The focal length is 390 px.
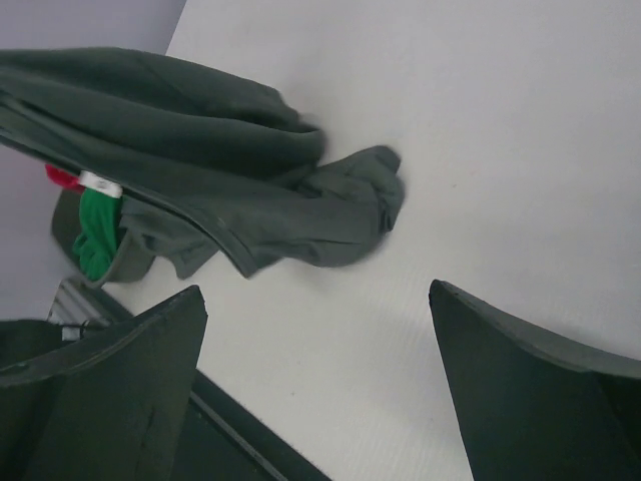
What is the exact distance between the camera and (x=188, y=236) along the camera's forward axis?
49.2cm

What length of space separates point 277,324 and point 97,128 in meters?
0.24

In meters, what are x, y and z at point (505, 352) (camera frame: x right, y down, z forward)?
(0.043, 0.024, 0.089)

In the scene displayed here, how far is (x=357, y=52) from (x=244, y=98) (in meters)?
0.16

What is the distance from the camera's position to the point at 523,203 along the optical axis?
0.29 m

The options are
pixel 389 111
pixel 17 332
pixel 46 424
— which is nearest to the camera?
pixel 46 424

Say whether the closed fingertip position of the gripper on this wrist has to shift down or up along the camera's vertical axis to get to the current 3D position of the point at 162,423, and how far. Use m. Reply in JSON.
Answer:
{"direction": "down", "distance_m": 0.032}

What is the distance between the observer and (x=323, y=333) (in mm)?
365

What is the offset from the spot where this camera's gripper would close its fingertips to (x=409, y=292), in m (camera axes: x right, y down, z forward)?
(0.075, 0.019, 0.172)

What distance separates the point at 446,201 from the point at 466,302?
22.2 cm

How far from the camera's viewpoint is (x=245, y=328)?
42.9 centimetres

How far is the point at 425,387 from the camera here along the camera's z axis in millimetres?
292

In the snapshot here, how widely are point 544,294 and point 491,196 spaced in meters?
0.08

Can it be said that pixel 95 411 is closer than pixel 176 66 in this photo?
Yes

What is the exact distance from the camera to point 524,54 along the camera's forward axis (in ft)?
1.06

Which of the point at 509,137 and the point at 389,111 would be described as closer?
the point at 509,137

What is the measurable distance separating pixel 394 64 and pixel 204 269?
33.2 cm

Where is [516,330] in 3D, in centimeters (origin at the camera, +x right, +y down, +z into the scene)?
(4.8, 2.0, 9.4)

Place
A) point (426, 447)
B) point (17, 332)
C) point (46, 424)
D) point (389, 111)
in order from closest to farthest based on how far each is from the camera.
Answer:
point (46, 424)
point (426, 447)
point (389, 111)
point (17, 332)

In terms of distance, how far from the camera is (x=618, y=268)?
0.24 m

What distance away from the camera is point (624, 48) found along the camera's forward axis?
281mm

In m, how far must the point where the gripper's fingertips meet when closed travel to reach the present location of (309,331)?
0.23

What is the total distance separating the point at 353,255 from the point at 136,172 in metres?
0.18

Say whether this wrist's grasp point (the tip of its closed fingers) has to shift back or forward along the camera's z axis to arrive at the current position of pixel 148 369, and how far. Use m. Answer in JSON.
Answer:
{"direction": "back", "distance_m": 0.049}

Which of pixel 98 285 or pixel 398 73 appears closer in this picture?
pixel 398 73

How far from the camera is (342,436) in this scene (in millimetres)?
323

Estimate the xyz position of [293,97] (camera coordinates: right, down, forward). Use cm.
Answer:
(-3.3, -19.0, 49.0)
